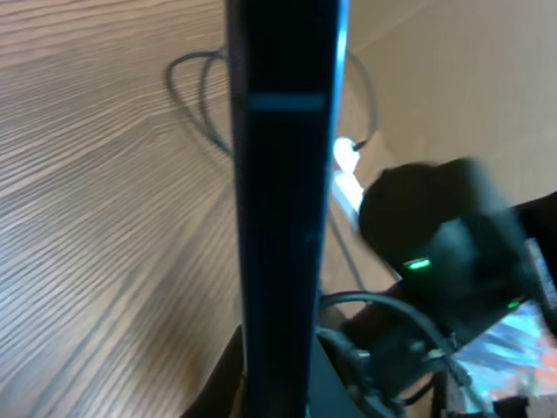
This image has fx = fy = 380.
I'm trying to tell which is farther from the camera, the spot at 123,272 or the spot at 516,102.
the spot at 516,102
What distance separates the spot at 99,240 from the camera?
around 28.7 cm
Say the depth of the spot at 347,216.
around 62.2 cm
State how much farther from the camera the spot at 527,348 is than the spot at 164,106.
around 70.1 cm
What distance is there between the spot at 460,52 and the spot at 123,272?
around 81.7 cm
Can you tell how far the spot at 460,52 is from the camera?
around 80.3 cm
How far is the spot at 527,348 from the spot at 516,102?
around 73.5 cm
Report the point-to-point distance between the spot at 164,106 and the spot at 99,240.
around 17.1 cm
